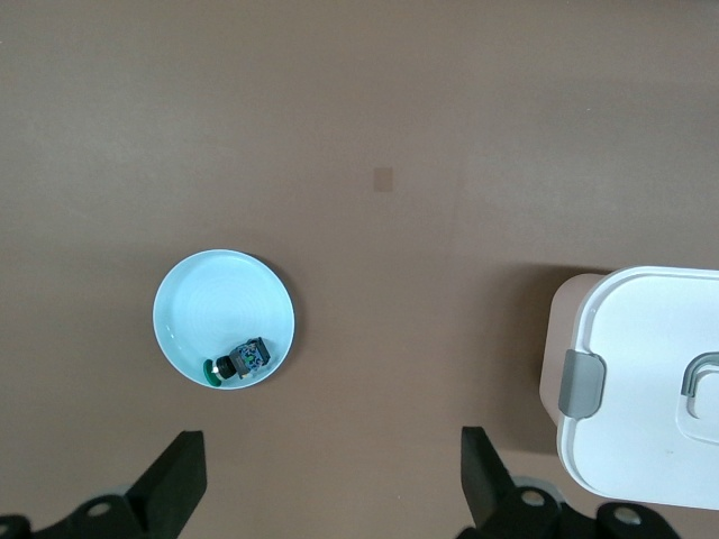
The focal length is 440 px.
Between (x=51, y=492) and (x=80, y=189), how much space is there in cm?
43.9

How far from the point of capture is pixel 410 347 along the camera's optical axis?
1.891 feet

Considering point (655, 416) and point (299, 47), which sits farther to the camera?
point (299, 47)

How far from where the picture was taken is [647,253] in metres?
0.55

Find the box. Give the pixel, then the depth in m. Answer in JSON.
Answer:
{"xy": [640, 382], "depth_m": 0.414}

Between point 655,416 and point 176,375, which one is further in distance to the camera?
point 176,375

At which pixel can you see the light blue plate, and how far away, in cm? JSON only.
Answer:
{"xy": [214, 299], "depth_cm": 57.5}

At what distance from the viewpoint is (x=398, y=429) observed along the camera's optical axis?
0.59 meters

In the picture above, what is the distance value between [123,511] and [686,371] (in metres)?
0.48

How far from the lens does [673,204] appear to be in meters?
0.54

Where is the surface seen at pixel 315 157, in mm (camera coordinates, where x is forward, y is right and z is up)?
(549, -60, 147)

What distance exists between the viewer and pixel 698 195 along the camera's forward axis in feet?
1.76

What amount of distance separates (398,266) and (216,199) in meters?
0.25

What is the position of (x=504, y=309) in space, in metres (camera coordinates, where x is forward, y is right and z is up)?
(0.564, 0.184, -0.046)

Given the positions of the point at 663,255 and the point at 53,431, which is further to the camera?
the point at 53,431

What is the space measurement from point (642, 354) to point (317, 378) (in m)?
0.38

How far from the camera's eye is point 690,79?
0.52 metres

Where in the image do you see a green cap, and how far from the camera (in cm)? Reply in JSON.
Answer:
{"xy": [237, 361], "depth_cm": 55.4}

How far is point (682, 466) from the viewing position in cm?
42.4

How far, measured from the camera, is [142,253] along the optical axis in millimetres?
574
